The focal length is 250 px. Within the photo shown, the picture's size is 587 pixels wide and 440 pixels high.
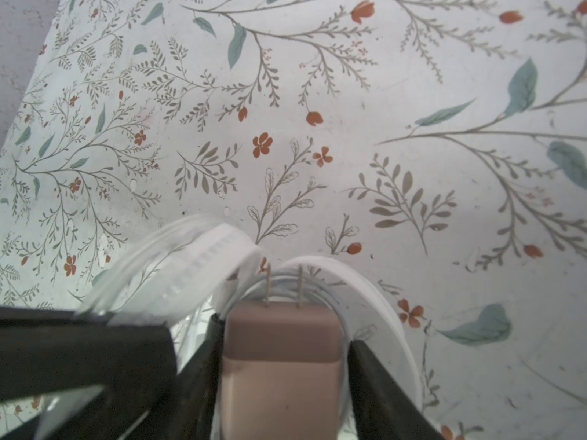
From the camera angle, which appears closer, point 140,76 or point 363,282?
point 363,282

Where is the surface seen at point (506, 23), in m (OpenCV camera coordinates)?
(0.113, -0.098, 0.134)

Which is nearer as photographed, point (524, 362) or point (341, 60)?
point (524, 362)

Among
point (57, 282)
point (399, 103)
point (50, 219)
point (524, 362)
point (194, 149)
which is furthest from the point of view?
point (50, 219)

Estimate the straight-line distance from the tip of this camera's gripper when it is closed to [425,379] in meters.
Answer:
0.070

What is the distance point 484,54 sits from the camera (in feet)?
0.443

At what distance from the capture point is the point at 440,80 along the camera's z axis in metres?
0.140

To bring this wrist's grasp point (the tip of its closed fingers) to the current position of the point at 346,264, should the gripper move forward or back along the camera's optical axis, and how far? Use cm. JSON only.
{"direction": "forward", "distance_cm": 4.2}

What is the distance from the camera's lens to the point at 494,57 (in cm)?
13.3

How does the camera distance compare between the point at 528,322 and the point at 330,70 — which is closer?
the point at 528,322

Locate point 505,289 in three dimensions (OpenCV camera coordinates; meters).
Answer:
(0.094, 0.029, 0.114)

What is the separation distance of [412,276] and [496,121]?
84mm

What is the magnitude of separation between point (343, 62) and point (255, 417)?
184mm

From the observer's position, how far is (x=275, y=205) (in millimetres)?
159

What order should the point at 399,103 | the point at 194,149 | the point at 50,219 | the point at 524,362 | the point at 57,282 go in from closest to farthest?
1. the point at 524,362
2. the point at 399,103
3. the point at 194,149
4. the point at 57,282
5. the point at 50,219

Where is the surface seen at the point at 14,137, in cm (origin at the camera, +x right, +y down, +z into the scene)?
(-36.6, -10.1, 30.3)

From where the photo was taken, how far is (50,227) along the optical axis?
239 millimetres

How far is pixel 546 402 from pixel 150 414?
0.144 meters

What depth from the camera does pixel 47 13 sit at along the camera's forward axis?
1.215 feet

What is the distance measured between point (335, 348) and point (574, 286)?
0.104 metres

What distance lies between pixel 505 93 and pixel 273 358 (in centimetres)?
16.1

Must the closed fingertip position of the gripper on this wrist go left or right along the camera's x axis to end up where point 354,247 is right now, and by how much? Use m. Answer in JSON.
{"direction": "right", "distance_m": 0.037}

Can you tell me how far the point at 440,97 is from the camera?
0.454 feet

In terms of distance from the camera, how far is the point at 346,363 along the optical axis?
11.0cm

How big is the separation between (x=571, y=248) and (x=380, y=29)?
0.147 meters

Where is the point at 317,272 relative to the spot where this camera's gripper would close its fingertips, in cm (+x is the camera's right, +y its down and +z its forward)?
(1.7, -2.1, 4.5)

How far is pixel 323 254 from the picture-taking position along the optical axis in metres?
0.143
